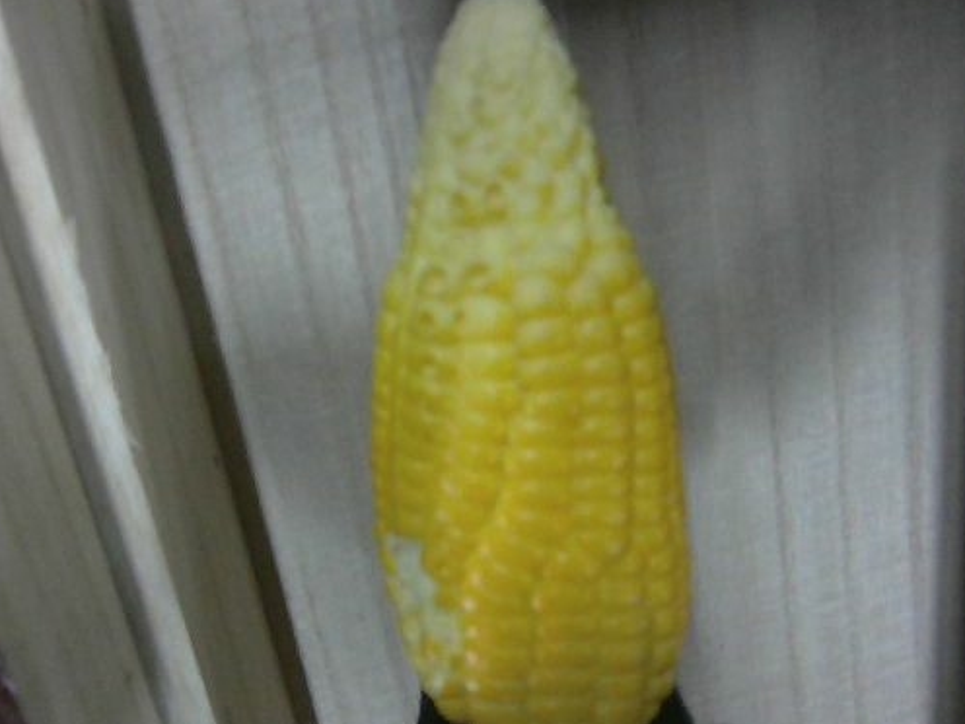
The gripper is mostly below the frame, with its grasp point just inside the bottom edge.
In the gripper frame, the vertical correction needed to align with the corn at column 536, row 553 is 3.9 centimetres up.
Relative to the jaws, the side-to-side position of the corn at column 536, row 553 is 0.4 centimetres to the left.
The camera is separated from the corn at column 536, row 553 by 11.3 centimetres.
